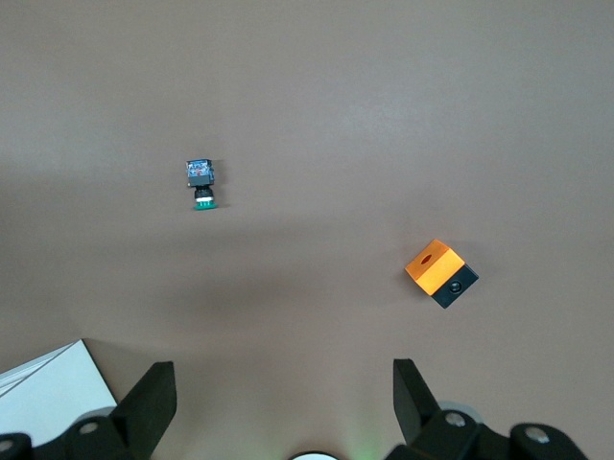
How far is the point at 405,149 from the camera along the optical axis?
23.22 inches

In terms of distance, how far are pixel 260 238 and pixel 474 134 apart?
38.2 centimetres

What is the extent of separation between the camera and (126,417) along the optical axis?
0.11 meters

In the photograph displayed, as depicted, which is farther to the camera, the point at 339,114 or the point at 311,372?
the point at 311,372

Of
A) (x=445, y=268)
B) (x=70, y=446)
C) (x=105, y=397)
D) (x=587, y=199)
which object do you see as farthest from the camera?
(x=105, y=397)

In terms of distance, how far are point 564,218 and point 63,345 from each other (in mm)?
897

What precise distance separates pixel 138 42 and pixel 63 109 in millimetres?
165

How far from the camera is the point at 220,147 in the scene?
23.55 inches

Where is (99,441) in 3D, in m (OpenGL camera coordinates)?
(-0.056, -0.056, -0.098)

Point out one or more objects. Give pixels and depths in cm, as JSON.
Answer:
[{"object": "button", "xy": [202, 182], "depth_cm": 58.2}]

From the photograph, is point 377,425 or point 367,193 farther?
point 377,425

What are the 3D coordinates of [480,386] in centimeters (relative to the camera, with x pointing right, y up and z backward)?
(30.7, -27.9, -66.2)

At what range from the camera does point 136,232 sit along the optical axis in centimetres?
62.8

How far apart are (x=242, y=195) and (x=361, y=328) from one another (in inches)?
12.10

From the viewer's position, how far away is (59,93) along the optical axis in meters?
0.59

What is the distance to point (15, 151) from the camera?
1.994 feet

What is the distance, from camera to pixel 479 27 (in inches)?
21.72

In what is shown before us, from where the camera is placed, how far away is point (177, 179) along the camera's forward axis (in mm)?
610
